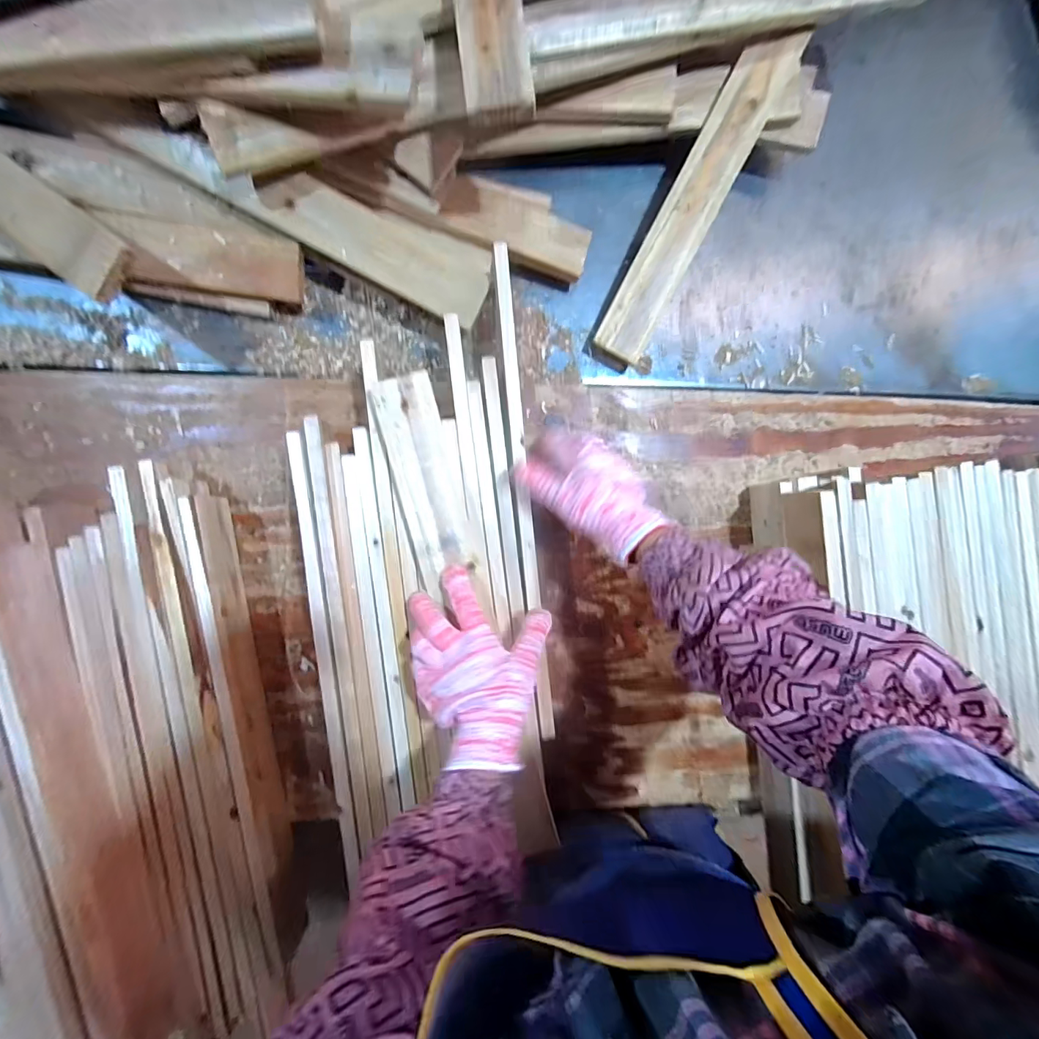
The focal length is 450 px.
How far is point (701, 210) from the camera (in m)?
0.519
